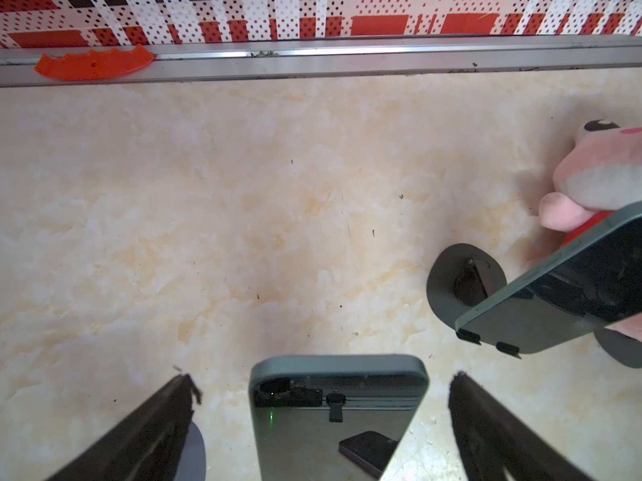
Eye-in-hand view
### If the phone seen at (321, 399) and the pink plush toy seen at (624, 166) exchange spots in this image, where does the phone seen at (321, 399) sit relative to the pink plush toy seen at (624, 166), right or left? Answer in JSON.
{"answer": "right"}

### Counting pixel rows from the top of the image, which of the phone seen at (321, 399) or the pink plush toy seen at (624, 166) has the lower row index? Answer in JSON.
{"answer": "the pink plush toy"}

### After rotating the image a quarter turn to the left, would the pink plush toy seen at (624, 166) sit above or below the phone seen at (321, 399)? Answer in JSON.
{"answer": "above"}

